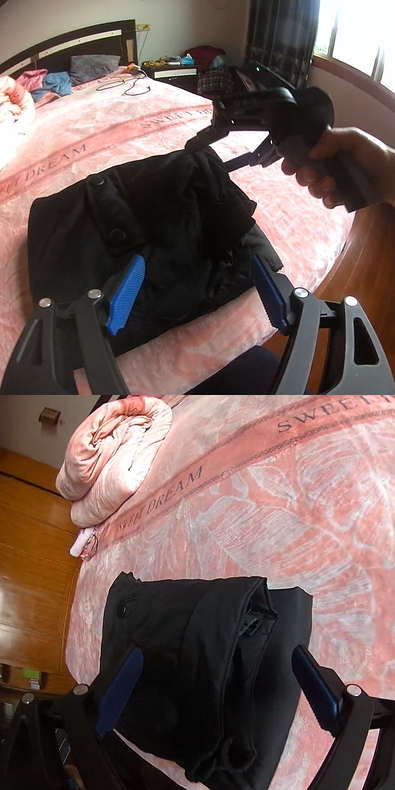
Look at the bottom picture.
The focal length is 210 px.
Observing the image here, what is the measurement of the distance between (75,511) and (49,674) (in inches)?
71.60

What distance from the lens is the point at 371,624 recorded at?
0.395 ft

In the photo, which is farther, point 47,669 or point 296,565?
point 47,669

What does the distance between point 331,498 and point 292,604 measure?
0.422 feet

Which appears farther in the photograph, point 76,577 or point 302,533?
point 76,577

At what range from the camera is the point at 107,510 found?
2.583 feet

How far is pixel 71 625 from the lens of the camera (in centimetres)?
98.2

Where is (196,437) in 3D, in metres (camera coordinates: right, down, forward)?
(-0.013, -0.423, 0.455)

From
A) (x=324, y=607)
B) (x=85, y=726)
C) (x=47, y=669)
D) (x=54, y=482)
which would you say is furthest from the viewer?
(x=54, y=482)

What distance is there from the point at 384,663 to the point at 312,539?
0.133 m

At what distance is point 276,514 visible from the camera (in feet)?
0.710

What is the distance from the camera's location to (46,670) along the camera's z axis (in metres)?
1.667

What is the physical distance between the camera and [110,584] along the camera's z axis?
57.7cm

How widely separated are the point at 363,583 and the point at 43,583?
2.436m

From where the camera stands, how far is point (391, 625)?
0.107m

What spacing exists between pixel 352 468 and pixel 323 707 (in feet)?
0.772

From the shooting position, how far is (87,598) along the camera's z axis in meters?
0.768

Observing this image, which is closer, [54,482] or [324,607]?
[324,607]

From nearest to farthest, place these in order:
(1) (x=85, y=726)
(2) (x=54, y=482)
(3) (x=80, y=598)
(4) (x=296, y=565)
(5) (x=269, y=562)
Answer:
(1) (x=85, y=726) → (4) (x=296, y=565) → (5) (x=269, y=562) → (3) (x=80, y=598) → (2) (x=54, y=482)

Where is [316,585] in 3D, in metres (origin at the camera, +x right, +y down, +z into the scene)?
(0.106, -0.007, 0.165)

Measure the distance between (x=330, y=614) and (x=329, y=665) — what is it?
44mm

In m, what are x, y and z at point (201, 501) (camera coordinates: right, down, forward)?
(0.003, -0.157, 0.334)

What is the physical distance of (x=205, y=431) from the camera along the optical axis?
426 millimetres
